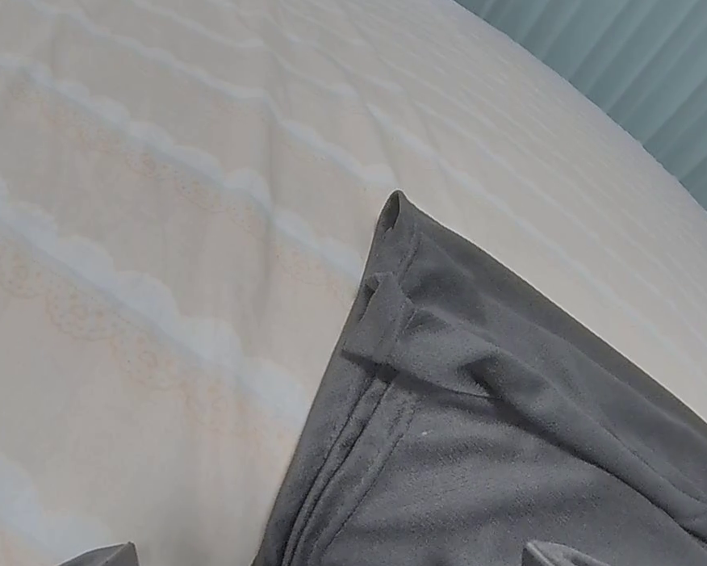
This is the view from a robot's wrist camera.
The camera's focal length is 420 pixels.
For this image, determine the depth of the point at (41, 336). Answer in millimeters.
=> 110mm
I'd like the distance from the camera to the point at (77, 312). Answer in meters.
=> 0.121m
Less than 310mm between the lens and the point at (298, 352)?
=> Yes
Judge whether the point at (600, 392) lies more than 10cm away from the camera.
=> Yes
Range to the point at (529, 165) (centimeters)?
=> 39.9cm
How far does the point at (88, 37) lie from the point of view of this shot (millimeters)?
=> 224mm
